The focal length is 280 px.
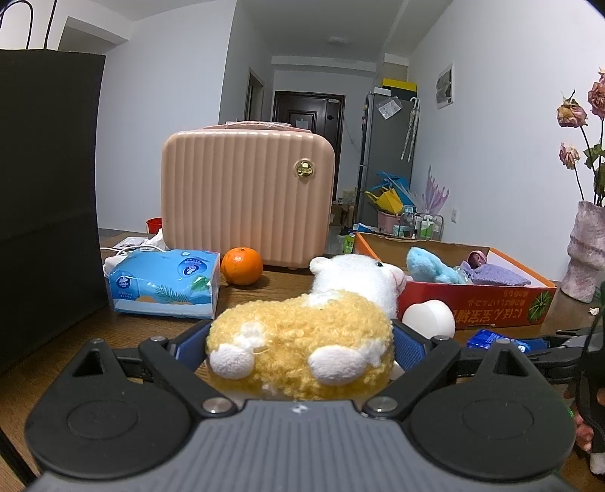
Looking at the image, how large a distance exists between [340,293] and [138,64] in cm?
342.0

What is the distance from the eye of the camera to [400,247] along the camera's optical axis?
1.728ft

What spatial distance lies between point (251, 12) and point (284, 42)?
1023 millimetres

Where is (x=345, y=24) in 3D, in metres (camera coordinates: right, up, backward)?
(0.516, 2.681, -2.479)

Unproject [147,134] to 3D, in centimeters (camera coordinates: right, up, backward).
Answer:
(-158.9, 122.4, -242.7)

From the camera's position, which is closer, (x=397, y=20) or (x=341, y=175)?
(x=397, y=20)

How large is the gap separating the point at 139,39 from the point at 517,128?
3.545 meters

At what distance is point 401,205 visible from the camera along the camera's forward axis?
2.471m

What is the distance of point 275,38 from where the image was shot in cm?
306.5

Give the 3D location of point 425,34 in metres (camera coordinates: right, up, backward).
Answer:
(1.321, 2.325, -2.112)

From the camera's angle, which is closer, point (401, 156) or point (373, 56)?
point (401, 156)

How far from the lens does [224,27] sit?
6.700ft

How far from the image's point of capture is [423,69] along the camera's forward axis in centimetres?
231.1

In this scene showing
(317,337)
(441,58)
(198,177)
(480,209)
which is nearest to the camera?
(317,337)

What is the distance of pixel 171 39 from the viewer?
6.843 feet

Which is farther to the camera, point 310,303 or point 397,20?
point 397,20

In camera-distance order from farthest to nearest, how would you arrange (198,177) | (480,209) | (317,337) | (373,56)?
(373,56) > (480,209) > (198,177) > (317,337)

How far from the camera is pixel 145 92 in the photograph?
2.283 m

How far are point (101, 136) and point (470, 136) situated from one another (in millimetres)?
3575

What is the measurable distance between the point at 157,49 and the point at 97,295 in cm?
314.9

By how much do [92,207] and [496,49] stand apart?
1880 millimetres

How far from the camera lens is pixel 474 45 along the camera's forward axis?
1.215m

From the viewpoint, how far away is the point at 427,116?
230.4cm
